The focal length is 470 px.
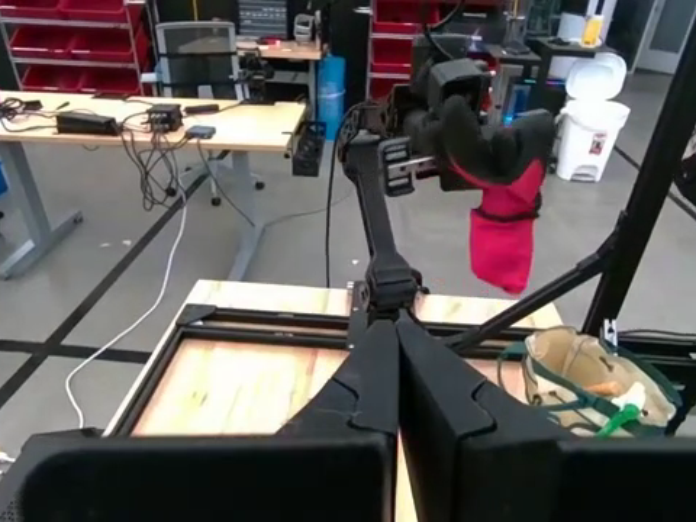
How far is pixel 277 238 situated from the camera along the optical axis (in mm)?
2906

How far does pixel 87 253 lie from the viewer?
2.75 meters

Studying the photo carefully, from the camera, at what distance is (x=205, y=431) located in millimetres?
693

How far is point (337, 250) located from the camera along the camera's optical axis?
281.1cm

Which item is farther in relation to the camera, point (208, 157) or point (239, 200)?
point (208, 157)

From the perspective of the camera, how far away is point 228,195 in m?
3.19

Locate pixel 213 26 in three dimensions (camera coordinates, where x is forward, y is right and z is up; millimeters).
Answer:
(2894, -826, 1442)

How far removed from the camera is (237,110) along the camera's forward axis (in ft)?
7.94

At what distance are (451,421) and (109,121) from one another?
7.626ft

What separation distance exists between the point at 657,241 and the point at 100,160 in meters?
4.20

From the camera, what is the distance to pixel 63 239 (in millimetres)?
2865

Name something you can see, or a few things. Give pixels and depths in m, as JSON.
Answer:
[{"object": "red cuff", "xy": [500, 247], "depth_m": 0.441}]

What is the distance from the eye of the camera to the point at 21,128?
6.848 feet

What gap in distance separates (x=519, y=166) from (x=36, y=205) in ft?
9.69

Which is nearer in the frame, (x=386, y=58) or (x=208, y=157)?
(x=208, y=157)

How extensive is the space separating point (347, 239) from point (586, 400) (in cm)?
237.5

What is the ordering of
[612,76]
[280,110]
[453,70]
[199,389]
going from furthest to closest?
[612,76] > [280,110] > [199,389] > [453,70]

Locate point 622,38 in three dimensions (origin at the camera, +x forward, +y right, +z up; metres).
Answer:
(4.810, 2.849, 2.310)
